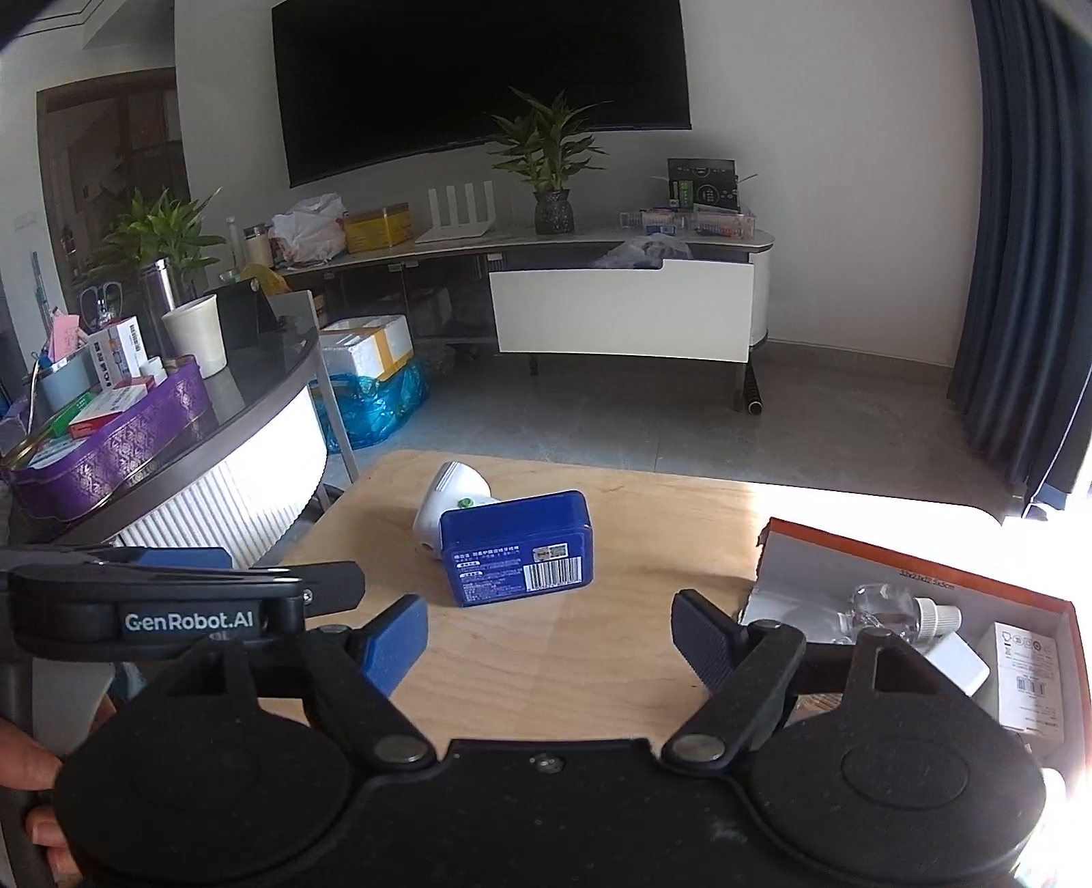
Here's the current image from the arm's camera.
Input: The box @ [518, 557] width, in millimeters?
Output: 89
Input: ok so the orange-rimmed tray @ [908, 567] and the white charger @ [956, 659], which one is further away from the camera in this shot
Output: orange-rimmed tray
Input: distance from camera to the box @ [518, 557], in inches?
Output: 11.7
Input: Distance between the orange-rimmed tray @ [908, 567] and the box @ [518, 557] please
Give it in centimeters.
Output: 23.7
